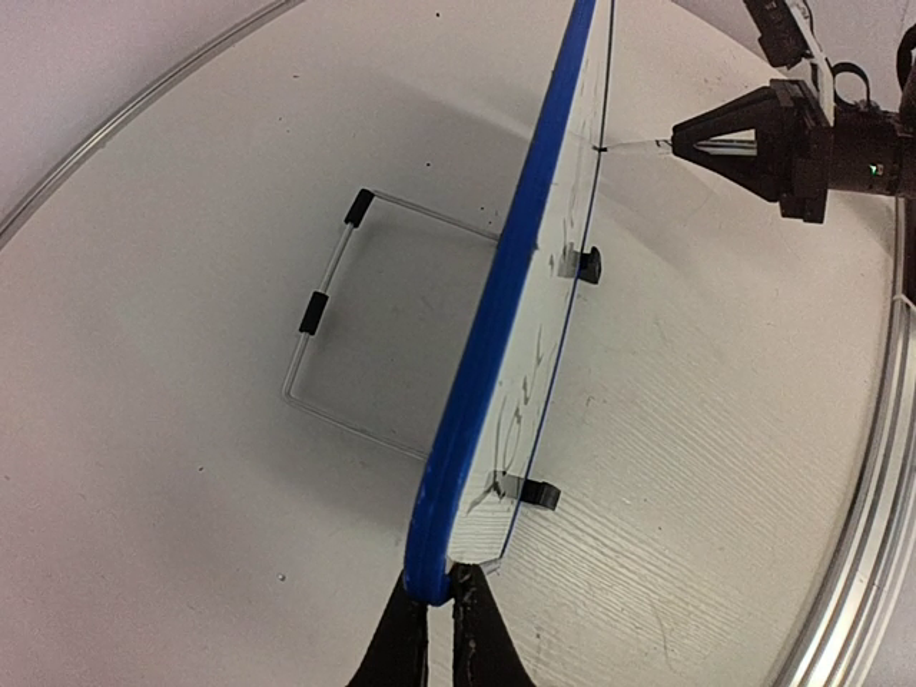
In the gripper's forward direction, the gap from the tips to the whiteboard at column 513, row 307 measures 0.007 metres.
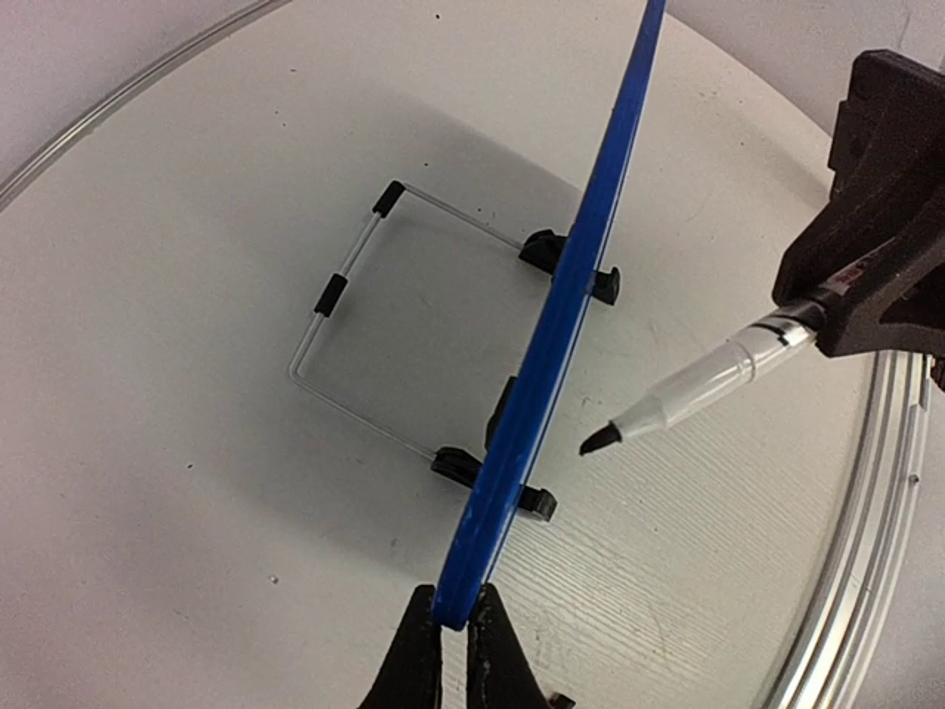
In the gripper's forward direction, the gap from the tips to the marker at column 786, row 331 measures 0.014 metres.
